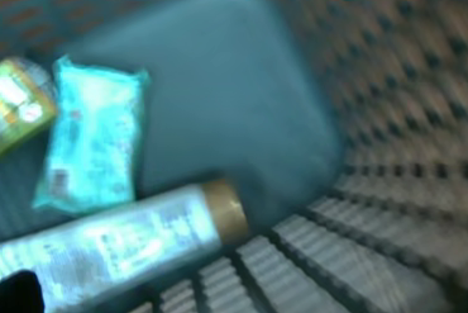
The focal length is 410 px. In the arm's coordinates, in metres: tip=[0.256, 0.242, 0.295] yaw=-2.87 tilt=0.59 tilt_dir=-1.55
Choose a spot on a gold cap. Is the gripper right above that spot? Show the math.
Gold cap: pixel (224, 204)
Going straight down, the gripper lands at: (198, 224)
Error right in the picture: about 0.020 m
Error up in the picture: about 0.016 m
Picture right, in the arm's axes = (cos(yaw), sin(yaw)) = (cos(-2.87), sin(-2.87)) = (-0.963, -0.268)
Picture up, in the arm's axes = (-sin(yaw), cos(yaw)) = (0.268, -0.963)
Move = error right * picture right + error up * picture up = 0.020 * (-0.963, -0.268) + 0.016 * (0.268, -0.963) = (-0.015, -0.021) m
Target = tip + move = (0.256, 0.242) + (-0.015, -0.021) = (0.241, 0.221) m
Distance to move = sqrt((-0.015)^2 + (-0.021)^2) = 0.026 m
Lined up (within 0.02 m)? 0.026 >= 0.02, so no
